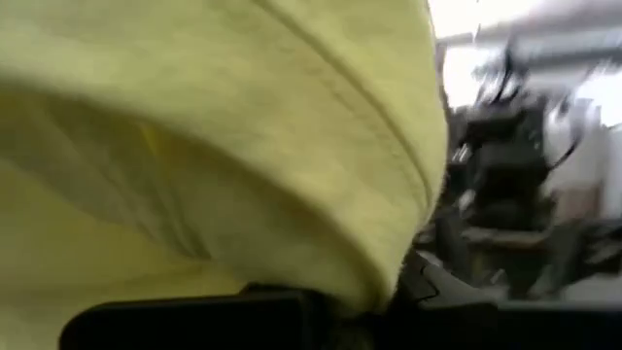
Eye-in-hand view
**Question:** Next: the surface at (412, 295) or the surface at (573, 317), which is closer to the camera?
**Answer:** surface at (573, 317)

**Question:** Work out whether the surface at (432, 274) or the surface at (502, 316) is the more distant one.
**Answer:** surface at (432, 274)

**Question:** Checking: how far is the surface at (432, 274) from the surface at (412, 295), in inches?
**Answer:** 0.4

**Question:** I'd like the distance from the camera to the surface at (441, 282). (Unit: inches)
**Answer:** 2.5

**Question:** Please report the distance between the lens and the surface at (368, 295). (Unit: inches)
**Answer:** 2.7

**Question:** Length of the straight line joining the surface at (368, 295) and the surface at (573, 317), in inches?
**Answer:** 1.5

